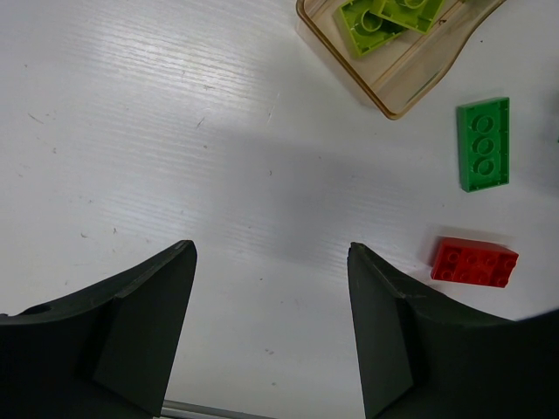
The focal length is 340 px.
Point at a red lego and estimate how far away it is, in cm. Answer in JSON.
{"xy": [465, 261], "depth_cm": 27.0}
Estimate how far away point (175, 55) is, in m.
0.229
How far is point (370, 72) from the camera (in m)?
0.237
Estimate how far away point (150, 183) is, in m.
0.259
